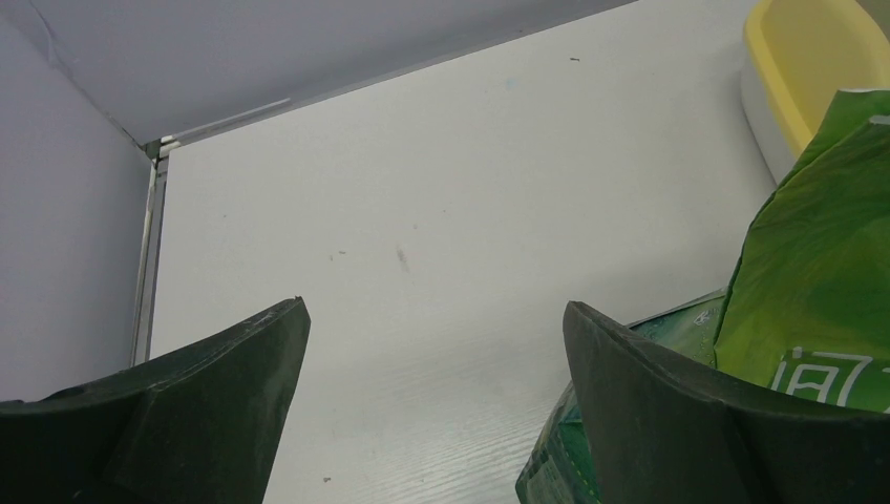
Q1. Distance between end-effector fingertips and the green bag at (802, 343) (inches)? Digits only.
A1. 5.8

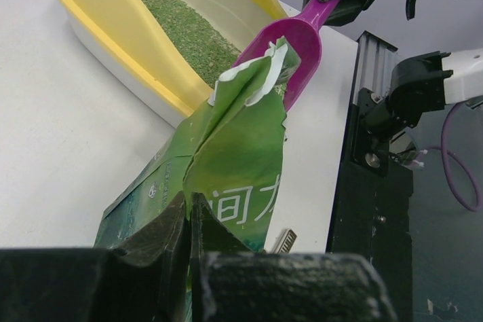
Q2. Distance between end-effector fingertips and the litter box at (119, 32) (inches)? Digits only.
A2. 11.1

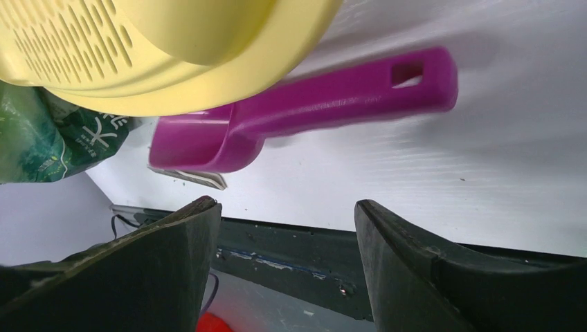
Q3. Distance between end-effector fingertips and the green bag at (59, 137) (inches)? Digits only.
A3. 9.5

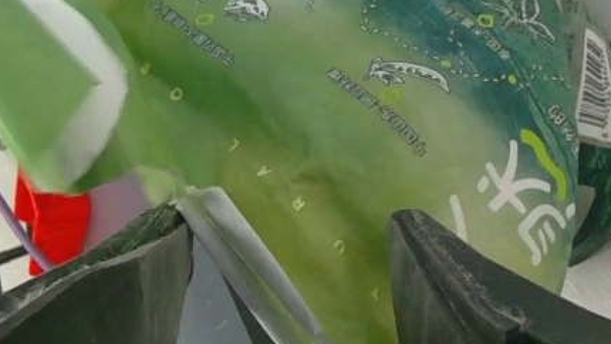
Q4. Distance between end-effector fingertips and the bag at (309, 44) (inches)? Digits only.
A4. 2.3

